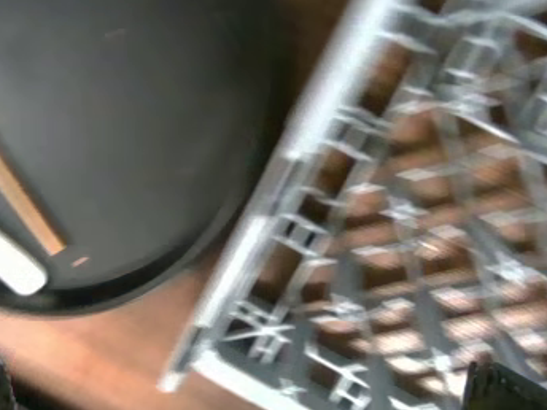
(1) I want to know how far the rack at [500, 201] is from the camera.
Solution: ~31.4 centimeters
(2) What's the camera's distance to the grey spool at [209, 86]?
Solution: not in frame
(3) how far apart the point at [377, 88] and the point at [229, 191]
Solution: ~11.1 centimeters
